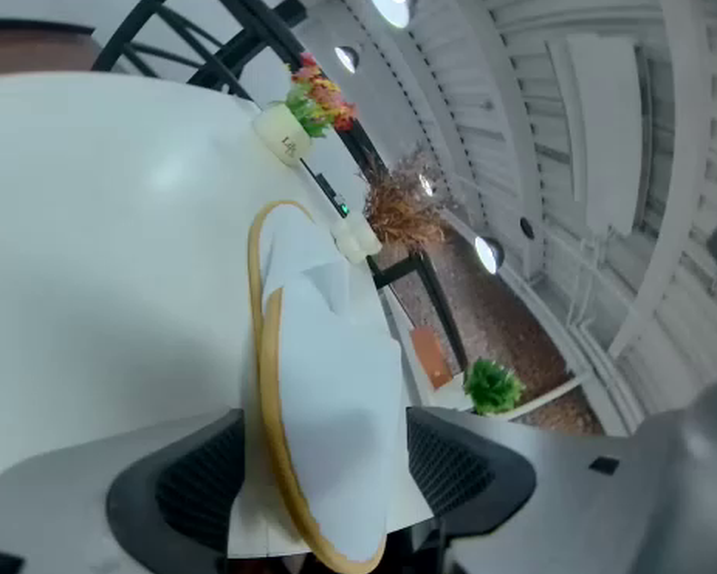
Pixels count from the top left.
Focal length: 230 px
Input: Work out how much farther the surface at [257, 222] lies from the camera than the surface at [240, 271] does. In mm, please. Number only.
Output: 57
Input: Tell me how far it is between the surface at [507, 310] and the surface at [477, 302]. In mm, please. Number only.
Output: 574
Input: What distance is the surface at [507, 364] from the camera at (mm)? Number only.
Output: 3418
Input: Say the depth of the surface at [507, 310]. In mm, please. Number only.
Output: 4015
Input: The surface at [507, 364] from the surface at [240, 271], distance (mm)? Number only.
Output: 4280
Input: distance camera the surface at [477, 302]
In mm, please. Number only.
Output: 4406
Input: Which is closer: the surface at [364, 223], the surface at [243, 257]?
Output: surface at [243, 257]
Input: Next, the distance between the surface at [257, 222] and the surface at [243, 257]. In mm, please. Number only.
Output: 64
